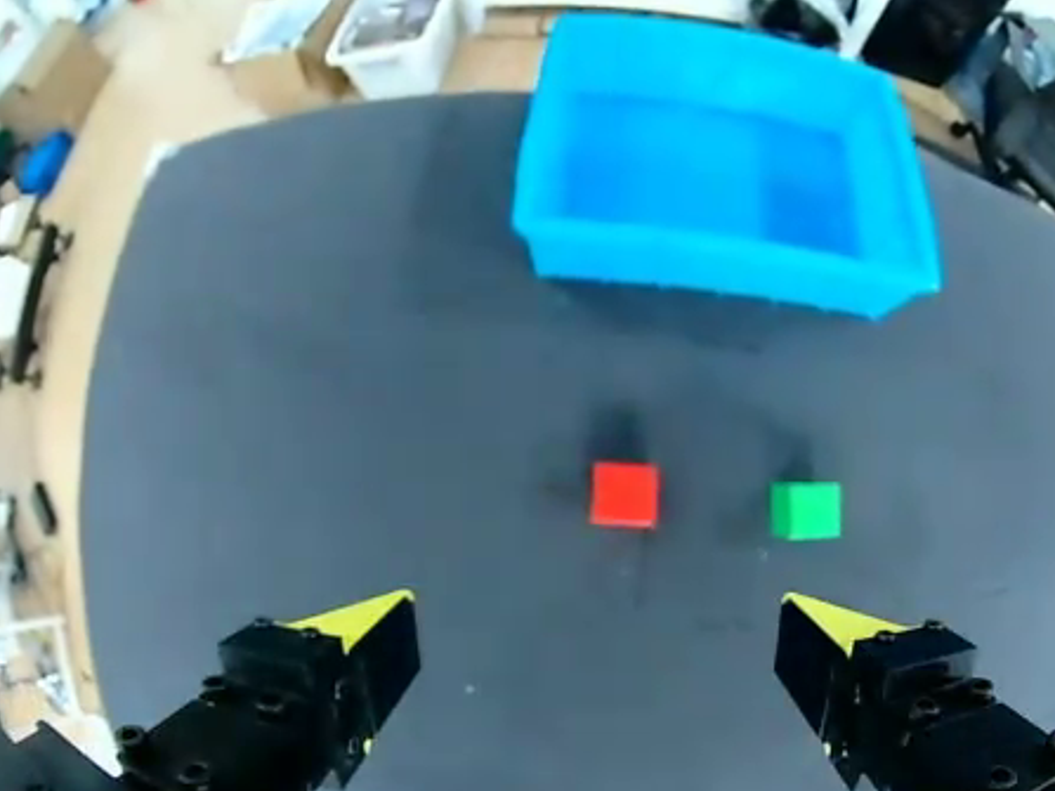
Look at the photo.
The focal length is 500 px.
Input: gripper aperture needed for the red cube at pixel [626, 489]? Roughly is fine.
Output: 3cm.
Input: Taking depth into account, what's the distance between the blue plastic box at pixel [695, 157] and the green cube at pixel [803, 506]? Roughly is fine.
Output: 23cm.
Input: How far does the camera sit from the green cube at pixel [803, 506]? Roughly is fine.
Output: 24cm.
